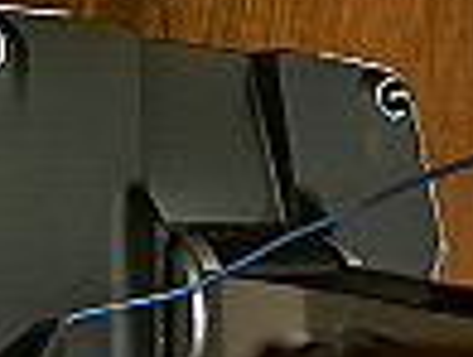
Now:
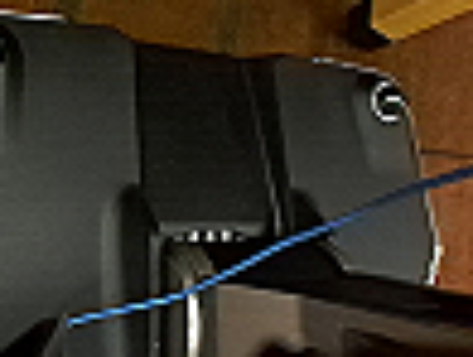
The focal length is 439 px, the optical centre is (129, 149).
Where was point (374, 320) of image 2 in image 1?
[381, 316]
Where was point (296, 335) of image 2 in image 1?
[301, 330]
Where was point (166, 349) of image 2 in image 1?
[171, 344]
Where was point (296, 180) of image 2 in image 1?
[301, 178]
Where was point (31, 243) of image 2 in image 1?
[37, 239]
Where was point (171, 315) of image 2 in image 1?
[175, 310]
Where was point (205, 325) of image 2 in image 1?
[210, 320]
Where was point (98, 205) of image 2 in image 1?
[104, 200]
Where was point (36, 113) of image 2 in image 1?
[41, 109]
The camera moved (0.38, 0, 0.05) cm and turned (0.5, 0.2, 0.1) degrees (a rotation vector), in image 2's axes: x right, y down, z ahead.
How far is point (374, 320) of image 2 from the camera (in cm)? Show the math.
In image 1: (381, 316)
Lens distortion: small
Without the rotation = (381, 316) rotated by (-0.5, -0.2, -0.1) degrees = (380, 320)
Shift in x = 380 - 374 = 6 px, too small to triangulate
Estimated depth ≈ 23.1 cm
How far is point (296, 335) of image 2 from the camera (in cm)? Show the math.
In image 1: (301, 330)
Lens distortion: small
Without the rotation = (301, 330) rotated by (-0.5, -0.2, -0.1) degrees = (300, 334)
Shift in x = 300 - 296 = 4 px, too small to triangulate
Estimated depth ≈ 28.0 cm
